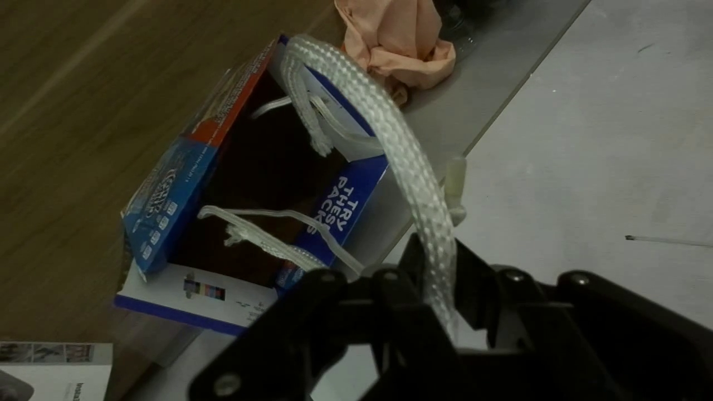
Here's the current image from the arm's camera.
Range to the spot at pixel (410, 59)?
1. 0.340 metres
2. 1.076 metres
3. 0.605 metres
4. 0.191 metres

3.

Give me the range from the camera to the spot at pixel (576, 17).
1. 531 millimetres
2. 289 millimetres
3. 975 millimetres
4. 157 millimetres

1.

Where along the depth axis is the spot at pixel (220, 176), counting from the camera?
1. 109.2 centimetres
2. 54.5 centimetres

2.

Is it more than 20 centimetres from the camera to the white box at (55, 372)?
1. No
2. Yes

2.

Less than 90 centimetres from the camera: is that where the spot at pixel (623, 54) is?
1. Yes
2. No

1.

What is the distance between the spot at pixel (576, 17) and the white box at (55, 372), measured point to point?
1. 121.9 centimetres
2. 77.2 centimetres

2.

